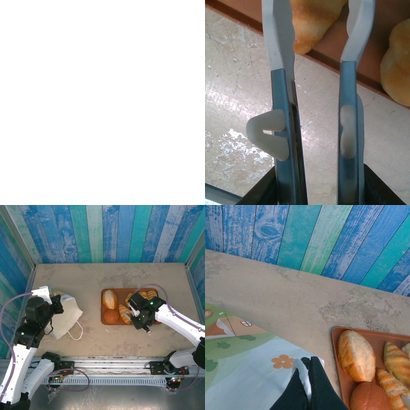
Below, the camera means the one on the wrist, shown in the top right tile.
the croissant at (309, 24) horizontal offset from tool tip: Left by 1.0 cm.
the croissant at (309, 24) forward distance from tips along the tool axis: 11.1 cm.
